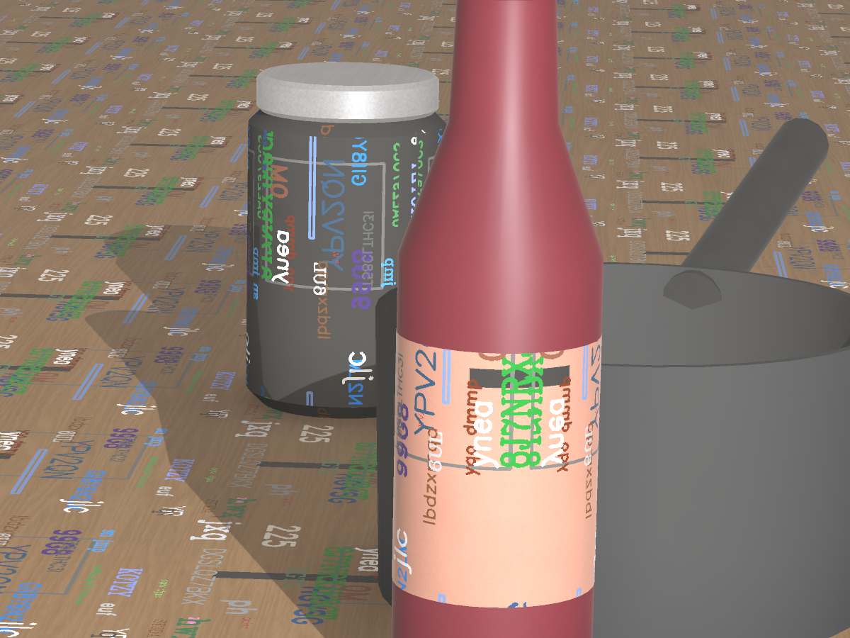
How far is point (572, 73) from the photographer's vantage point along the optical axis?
241.4 cm

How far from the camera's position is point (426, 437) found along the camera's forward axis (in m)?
0.99

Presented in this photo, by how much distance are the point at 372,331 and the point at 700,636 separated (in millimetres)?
331

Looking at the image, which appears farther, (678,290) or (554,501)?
(678,290)

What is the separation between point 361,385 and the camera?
138.5 cm

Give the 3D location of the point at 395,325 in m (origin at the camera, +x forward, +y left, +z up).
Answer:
(1.113, 0.009, -0.002)

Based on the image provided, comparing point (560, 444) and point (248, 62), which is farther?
point (248, 62)

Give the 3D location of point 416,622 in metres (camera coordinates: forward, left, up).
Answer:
(1.009, 0.003, -0.089)

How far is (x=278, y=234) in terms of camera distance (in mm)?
1382

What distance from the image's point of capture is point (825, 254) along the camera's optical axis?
5.786 ft

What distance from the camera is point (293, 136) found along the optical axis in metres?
1.37

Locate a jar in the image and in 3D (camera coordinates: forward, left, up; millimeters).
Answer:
(329, 225), at (1371, 38, 37)

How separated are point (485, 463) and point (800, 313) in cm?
24.1

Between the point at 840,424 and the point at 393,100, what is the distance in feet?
1.09

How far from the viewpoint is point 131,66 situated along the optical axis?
7.889ft

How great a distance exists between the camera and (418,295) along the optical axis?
990 mm

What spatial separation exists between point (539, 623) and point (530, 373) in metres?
0.07

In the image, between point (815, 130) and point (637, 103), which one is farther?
point (637, 103)
